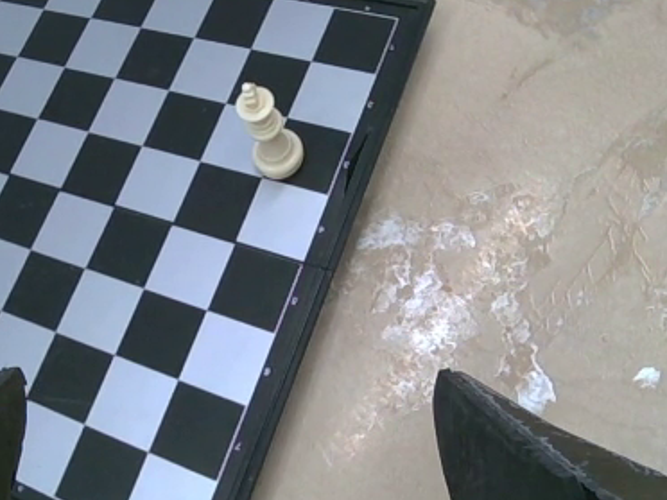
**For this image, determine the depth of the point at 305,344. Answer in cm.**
31.8 centimetres

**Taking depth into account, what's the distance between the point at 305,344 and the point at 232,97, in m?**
0.140 metres

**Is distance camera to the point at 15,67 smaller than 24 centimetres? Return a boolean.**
false

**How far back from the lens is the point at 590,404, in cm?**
31.1 centimetres

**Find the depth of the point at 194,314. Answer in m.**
0.328 metres

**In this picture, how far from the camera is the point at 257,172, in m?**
0.351 metres

